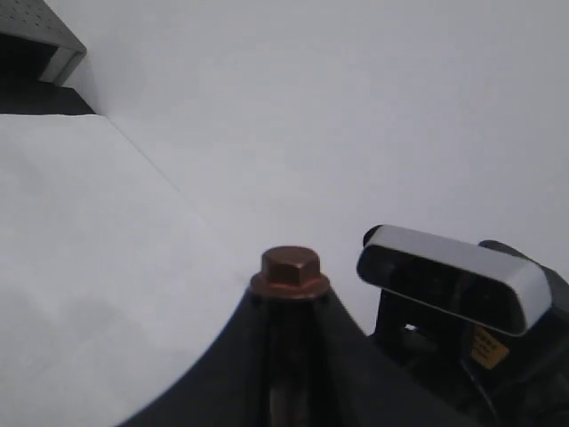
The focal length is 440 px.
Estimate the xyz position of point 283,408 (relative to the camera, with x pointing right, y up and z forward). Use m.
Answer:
(0.000, -0.051, 0.105)

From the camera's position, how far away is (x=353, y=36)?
0.574 metres

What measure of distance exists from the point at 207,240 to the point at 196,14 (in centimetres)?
33.0

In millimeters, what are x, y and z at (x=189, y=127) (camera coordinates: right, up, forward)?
(-144, 101, 663)

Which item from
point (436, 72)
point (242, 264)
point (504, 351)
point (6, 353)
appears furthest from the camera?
point (242, 264)

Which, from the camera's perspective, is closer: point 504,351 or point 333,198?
point 504,351

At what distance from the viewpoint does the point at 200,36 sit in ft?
2.068

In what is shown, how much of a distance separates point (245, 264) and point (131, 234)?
19.2cm

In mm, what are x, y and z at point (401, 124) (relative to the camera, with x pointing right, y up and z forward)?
(153, 92, 579)

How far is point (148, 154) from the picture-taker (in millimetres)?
692

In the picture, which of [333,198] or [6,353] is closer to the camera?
[6,353]

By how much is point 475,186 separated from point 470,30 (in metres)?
0.192

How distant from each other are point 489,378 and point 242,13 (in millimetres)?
540

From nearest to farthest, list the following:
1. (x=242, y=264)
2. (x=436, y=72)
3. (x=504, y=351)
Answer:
1. (x=504, y=351)
2. (x=436, y=72)
3. (x=242, y=264)

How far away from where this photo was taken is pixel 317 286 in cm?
10.8

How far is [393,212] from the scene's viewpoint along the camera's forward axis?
0.605 metres

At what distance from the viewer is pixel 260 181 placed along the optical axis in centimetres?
64.9

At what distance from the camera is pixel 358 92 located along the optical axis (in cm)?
58.6

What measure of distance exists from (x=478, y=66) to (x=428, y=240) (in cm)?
40.8

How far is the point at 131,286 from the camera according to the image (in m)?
0.497

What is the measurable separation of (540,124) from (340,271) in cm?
32.1

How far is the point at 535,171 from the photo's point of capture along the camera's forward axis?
54.7 centimetres

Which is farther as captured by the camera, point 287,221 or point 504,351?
point 287,221
